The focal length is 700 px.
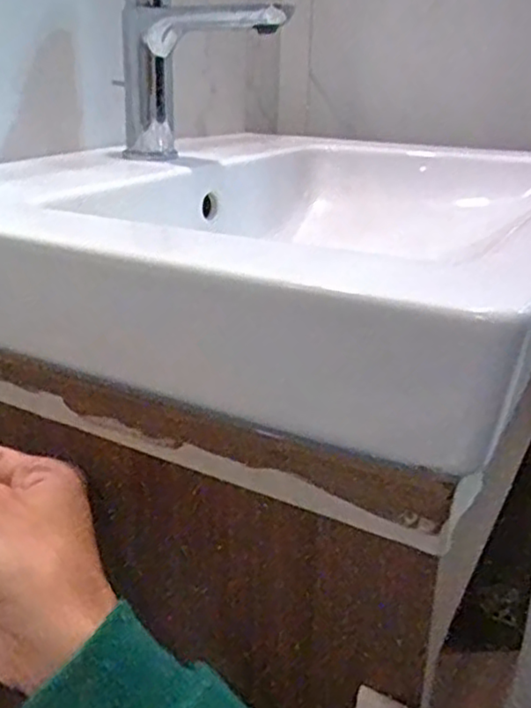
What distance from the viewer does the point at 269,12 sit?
51.7 cm

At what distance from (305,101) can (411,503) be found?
2.565ft

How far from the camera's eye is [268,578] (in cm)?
33.9

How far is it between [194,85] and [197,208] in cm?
26.9

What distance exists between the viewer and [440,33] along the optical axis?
0.819 m

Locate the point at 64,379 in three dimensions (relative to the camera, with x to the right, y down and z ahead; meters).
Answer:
(-0.106, 0.013, 0.367)

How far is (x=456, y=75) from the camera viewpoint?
89.3 cm

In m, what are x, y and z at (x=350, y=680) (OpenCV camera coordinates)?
(0.038, 0.148, 0.329)

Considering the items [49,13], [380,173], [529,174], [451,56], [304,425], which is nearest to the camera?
[304,425]

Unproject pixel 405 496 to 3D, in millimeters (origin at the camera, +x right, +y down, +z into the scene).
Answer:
(56, 56, 283)

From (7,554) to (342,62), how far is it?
792 mm

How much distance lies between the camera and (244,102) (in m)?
0.907

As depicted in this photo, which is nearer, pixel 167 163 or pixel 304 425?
pixel 304 425

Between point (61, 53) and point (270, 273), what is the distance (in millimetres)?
280

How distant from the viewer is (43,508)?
1.027 feet

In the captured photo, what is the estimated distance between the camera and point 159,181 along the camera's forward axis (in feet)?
1.906

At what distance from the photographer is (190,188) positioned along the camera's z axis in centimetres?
59.4

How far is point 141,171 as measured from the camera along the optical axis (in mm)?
599

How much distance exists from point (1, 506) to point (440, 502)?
0.187 meters

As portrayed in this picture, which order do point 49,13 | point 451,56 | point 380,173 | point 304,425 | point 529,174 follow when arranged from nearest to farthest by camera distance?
1. point 304,425
2. point 49,13
3. point 529,174
4. point 380,173
5. point 451,56

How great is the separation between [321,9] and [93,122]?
0.406 meters

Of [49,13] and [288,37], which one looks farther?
[288,37]

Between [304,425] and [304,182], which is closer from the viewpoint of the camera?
[304,425]
